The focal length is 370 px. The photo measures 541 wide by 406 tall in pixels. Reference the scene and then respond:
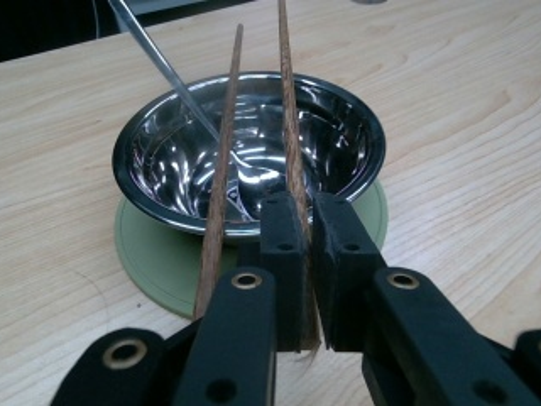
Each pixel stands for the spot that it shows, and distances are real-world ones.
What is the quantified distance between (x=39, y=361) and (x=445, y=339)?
174 mm

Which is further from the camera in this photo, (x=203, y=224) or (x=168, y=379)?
(x=203, y=224)

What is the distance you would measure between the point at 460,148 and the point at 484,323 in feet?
0.44

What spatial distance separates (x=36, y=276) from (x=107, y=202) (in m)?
0.06

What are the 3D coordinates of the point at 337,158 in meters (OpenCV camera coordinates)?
(0.037, -0.025, 0.204)

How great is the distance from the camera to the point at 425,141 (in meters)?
0.26

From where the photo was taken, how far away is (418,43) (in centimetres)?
37.9

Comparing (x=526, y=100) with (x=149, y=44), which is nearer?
(x=149, y=44)

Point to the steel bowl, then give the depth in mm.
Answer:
(161,159), 204 mm

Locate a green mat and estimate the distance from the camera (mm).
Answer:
(153, 261), 192 mm

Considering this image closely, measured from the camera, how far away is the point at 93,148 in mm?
271

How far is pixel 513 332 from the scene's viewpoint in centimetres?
16.5

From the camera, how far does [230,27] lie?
425mm

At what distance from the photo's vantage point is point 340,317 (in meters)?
0.08

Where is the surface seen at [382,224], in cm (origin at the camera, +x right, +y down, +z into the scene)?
(6.3, 1.2, 20.6)

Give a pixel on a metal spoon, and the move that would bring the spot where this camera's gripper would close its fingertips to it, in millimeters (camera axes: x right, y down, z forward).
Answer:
(161, 65), offset (-74, -91, 106)

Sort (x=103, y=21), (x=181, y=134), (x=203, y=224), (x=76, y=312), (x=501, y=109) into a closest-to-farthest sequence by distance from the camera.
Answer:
(x=203, y=224) → (x=76, y=312) → (x=181, y=134) → (x=501, y=109) → (x=103, y=21)

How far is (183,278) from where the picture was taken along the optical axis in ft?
0.61

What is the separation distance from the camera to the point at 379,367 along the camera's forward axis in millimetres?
75

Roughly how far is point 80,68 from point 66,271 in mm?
256
